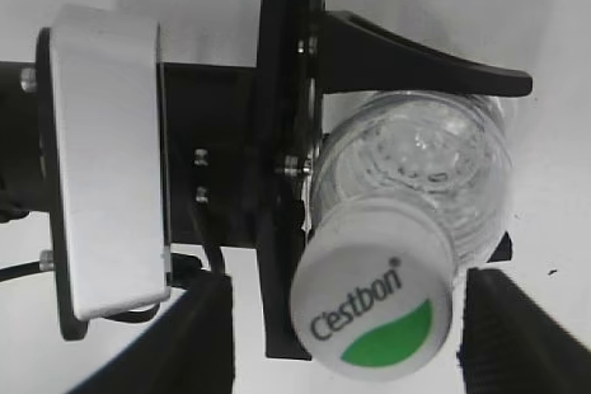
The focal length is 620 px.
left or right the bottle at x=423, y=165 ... Right
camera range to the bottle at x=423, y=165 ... 17.8 cm
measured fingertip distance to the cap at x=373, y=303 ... 0.6 cm
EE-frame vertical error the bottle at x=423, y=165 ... 0.5 cm up
